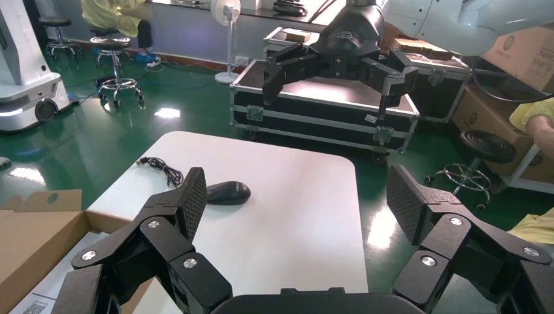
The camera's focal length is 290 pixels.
Question: Tell me the distance from the camera to the flight case located at (326, 107). In meters, please.
Answer: 1.89 m

Question: Which is farther away in this picture, the spot at pixel (530, 184) or the black mouse located at (228, 191)?
Answer: the spot at pixel (530, 184)

Question: What distance is the spot at pixel (172, 48) from the camera at? In meters, please.
Answer: 3.49 m

Question: From the spot at pixel (530, 184), how far is the flight case located at (326, 107)? In meters, please.
Answer: 1.51 m

Question: So how far away from us is the spot at pixel (208, 32) in this picture? In meters, please.
Answer: 3.30 m

Question: the depth at the spot at pixel (539, 52)? In meters, please.
Answer: 1.65 m

Question: From where this photo was taken, how far away is the spot at pixel (342, 260)? In meters, please.
Answer: 0.55 m

